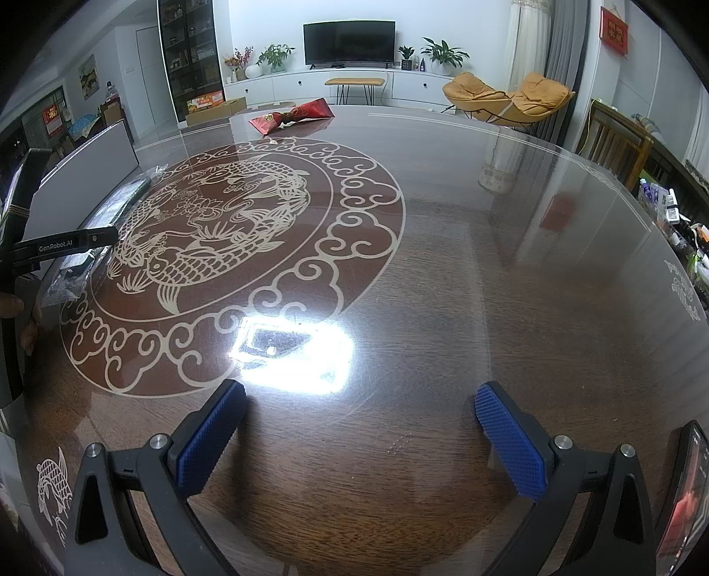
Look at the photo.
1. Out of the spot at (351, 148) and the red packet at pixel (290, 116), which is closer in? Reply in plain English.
Checking the spot at (351, 148) against the red packet at pixel (290, 116), the one with less depth is the spot at (351, 148).
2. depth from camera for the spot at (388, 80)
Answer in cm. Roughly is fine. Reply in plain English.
Measured from the camera, the spot at (388, 80) is 199 cm away.
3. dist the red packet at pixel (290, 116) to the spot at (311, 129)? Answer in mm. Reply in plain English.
The distance separating the red packet at pixel (290, 116) and the spot at (311, 129) is roughly 57 mm.
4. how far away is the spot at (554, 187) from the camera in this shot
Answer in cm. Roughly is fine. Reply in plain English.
From the lens, the spot at (554, 187) is about 25 cm away.
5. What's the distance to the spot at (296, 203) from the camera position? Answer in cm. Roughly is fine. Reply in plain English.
From where the picture was taken, the spot at (296, 203) is about 20 cm away.
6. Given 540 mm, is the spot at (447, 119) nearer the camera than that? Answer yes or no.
yes
